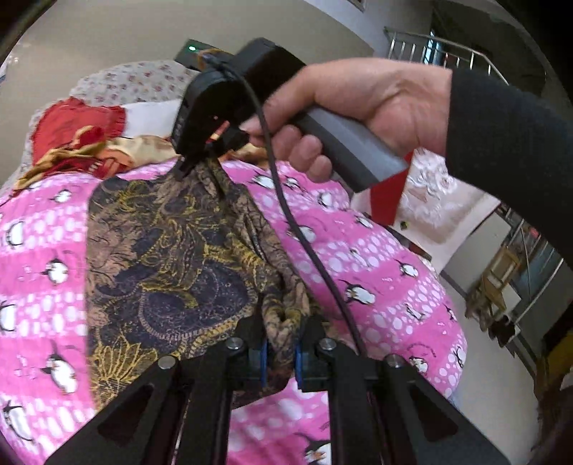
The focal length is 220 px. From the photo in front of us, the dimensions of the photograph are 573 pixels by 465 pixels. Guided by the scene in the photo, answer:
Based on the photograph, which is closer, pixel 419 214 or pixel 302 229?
pixel 302 229

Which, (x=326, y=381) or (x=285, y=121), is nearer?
(x=326, y=381)

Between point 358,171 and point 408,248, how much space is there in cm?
53.2

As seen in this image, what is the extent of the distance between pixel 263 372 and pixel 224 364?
0.01 meters

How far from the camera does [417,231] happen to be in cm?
54.3

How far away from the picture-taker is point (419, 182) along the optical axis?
19.08 inches

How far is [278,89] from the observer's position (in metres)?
0.11

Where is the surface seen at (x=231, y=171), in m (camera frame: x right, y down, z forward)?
(-0.085, -0.133, 0.384)

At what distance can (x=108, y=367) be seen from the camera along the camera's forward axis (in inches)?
3.88

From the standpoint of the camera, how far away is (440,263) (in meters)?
0.52

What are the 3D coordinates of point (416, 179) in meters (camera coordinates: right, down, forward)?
(0.377, -0.174, 0.487)

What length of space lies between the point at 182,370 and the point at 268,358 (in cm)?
3.6

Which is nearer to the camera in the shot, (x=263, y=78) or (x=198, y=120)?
(x=263, y=78)

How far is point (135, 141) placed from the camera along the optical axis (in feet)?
1.10

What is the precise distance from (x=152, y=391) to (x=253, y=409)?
0.12 m

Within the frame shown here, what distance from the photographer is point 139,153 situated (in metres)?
0.33

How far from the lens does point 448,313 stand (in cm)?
30.8

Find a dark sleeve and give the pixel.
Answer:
(509, 143)
